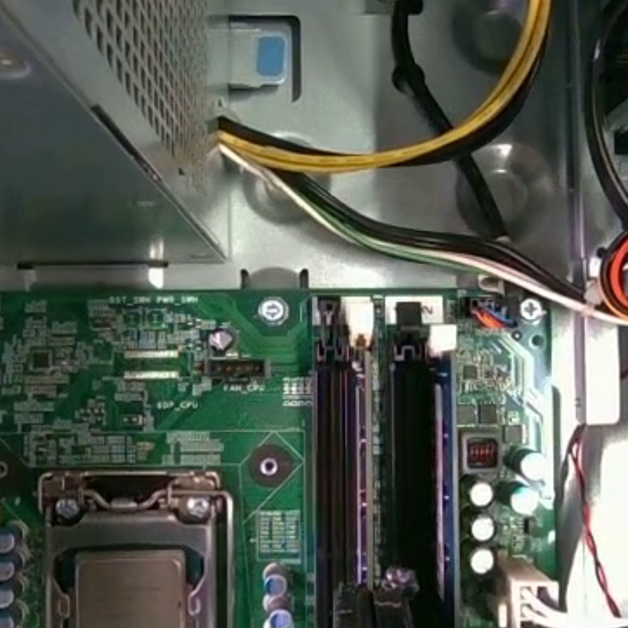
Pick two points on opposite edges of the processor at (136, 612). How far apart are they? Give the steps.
Actual span ≈ 3.0 cm
Edges: (75, 612), (186, 612)
Span in pixels = 186 − 75 = 111 px
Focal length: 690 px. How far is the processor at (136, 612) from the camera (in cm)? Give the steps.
Depth = focal length × actual span / span in pixels = 690 × 3.0 / 111 = 18.6 cm
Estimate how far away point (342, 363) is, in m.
0.189
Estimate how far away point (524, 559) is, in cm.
18.4
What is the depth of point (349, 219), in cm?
18.6
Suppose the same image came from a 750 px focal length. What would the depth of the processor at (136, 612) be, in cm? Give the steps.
Depth = focal length × actual span / span in pixels = 750 × 3.0 / 111 = 20.3 cm
